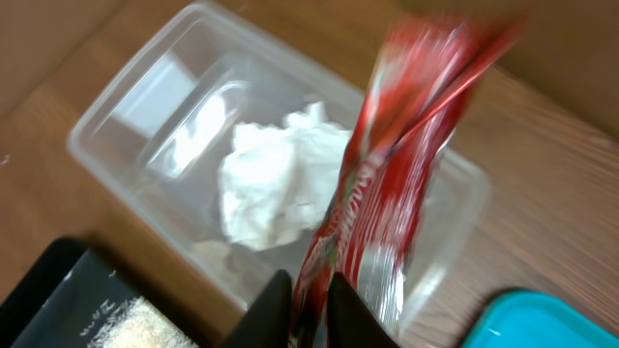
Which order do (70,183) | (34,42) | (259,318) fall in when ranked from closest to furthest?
(259,318), (70,183), (34,42)

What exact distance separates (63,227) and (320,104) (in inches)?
13.41

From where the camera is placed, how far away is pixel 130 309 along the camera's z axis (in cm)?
33.6

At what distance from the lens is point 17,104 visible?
0.43 meters

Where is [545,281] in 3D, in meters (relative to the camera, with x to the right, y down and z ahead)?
(0.229, 0.105, 0.304)

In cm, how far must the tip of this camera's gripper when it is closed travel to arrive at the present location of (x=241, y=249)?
26.0

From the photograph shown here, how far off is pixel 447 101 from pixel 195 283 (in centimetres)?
32.6

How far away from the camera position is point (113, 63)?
427mm

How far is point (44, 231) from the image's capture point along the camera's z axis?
37.6 cm

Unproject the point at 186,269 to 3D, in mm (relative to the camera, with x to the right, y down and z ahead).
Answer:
(-137, 104, 345)

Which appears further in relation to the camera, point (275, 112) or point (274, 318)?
point (275, 112)

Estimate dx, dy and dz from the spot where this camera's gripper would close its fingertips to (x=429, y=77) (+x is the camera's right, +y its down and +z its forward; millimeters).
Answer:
(39, -65, 4)

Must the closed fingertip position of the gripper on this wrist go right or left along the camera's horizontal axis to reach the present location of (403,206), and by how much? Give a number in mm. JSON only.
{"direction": "right", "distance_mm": 32}

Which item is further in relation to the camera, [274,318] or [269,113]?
[269,113]

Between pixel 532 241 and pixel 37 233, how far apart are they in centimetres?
55.9

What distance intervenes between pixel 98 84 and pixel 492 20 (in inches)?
19.17

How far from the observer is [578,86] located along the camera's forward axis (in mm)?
309

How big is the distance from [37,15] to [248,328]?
0.62 meters

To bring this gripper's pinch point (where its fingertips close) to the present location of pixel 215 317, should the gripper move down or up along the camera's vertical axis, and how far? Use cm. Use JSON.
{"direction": "down", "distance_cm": 11.6}

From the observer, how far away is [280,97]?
377mm

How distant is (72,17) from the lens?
456 mm

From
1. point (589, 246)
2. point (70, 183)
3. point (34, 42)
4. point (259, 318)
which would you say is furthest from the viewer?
point (34, 42)

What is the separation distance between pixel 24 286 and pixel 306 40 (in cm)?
41.6

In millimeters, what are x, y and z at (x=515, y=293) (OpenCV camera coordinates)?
(192, 111, 291)

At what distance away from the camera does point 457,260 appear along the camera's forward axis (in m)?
0.32

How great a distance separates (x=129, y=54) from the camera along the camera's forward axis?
16.83 inches

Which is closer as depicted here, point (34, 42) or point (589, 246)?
point (589, 246)
